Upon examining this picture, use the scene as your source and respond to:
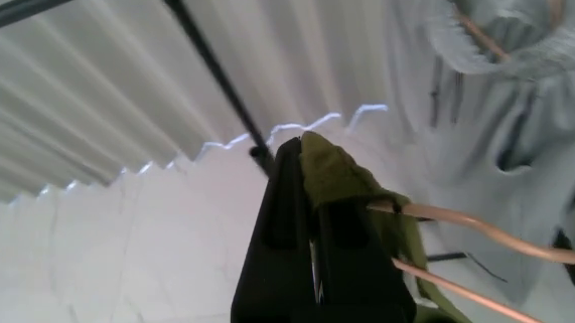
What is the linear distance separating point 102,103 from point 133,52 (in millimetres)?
312

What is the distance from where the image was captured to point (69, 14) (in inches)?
38.00

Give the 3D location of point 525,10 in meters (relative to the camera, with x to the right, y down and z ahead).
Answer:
(0.251, -0.160, 0.346)

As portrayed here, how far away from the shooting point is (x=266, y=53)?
118.9 centimetres

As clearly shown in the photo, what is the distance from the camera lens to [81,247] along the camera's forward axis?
5.198 feet

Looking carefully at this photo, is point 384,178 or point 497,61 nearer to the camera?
point 497,61

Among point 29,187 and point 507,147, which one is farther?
point 29,187

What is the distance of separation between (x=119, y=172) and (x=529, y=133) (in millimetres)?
1805

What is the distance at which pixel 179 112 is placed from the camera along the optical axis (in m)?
1.397

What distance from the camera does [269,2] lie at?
39.96 inches

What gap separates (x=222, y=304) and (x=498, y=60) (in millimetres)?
1211

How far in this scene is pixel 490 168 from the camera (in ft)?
1.540

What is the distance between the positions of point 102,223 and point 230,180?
718 millimetres

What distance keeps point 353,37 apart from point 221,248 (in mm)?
991

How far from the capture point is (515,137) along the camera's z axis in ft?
1.319

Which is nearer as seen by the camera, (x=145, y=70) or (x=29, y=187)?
(x=145, y=70)

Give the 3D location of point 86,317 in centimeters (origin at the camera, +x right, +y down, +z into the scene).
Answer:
(-87.2, 67.7, 136.9)

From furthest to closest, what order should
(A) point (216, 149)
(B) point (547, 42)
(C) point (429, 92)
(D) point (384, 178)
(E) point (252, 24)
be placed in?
1. (A) point (216, 149)
2. (D) point (384, 178)
3. (E) point (252, 24)
4. (C) point (429, 92)
5. (B) point (547, 42)

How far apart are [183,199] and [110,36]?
0.806 metres

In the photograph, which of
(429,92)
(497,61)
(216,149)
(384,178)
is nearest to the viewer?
(497,61)

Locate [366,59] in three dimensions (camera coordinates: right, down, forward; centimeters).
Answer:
(30.2, -39.2, 125.6)

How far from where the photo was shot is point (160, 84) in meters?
1.247

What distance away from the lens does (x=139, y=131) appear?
1.462m
